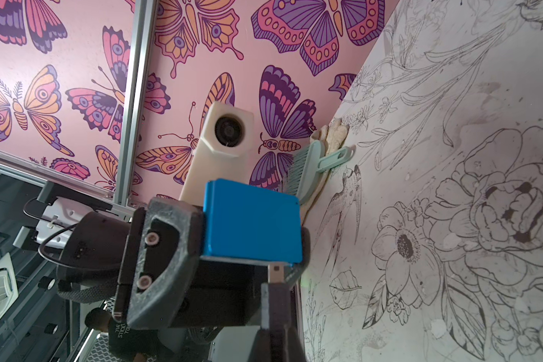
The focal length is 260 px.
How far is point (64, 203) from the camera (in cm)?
34.0
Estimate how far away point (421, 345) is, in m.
0.183
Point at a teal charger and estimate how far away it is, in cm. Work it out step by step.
Position in the image: (252, 217)
Edge pixels: (205, 219), (301, 226)
Size in the image = √((301 - 205)² + (226 - 219)²) = 96 px
Real size ≈ 4.0 cm
Depth = focal length · real size / size in the image = 260 · 4.0 / 96 = 10.8 cm
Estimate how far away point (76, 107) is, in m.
0.591
